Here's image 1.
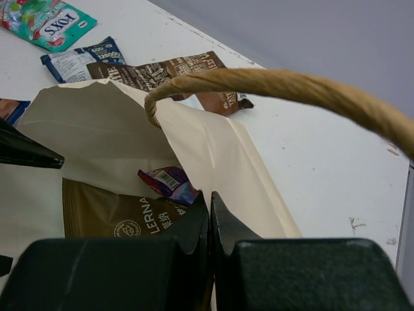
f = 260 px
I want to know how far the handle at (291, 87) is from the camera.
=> 62 millimetres.
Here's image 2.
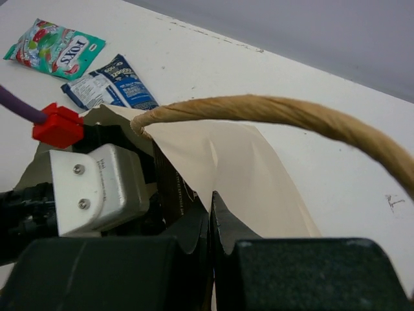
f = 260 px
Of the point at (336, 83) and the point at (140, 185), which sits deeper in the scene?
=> The point at (336, 83).
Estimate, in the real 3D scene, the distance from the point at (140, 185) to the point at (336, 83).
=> 575 millimetres.
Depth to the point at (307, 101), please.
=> 559 millimetres.
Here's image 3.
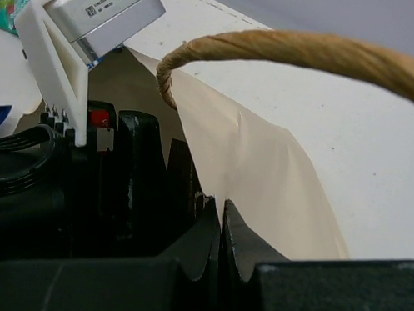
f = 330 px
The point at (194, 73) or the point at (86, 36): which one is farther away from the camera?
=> The point at (194, 73).
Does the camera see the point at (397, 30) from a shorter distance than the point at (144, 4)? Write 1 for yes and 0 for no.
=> 0
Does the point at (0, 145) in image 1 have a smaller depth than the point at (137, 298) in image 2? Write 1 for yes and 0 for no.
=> 0
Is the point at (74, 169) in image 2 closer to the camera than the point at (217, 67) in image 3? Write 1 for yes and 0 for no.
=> 1
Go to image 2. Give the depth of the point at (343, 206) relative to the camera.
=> 463 millimetres.
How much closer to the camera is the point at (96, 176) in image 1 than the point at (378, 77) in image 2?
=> 325 millimetres.
